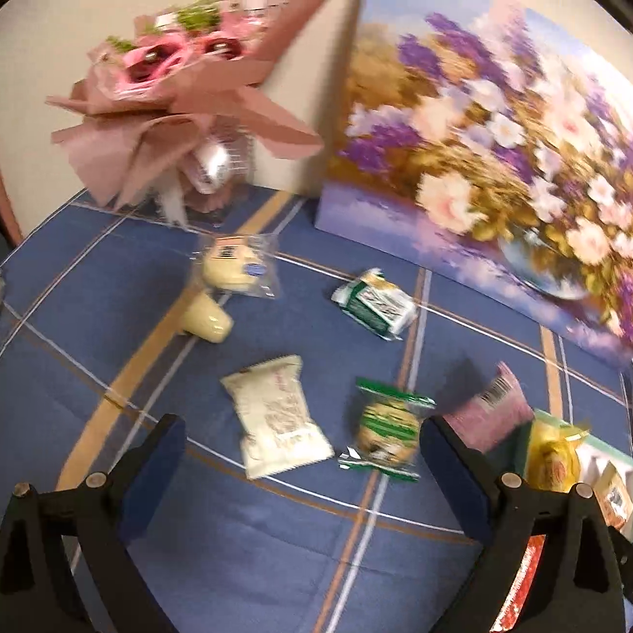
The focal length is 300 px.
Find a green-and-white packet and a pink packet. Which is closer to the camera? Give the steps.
Green-and-white packet: at (376, 304), depth ≈ 27.8 cm
Pink packet: at (489, 411), depth ≈ 20.4 cm
Compare the depths: 20.4 < 27.8
Closer: pink packet
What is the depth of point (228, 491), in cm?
19.5
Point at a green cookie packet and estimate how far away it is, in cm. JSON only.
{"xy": [387, 430], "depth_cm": 21.3}
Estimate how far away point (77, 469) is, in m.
0.181
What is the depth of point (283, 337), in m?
0.279
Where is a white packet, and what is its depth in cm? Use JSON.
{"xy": [277, 416], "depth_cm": 21.7}
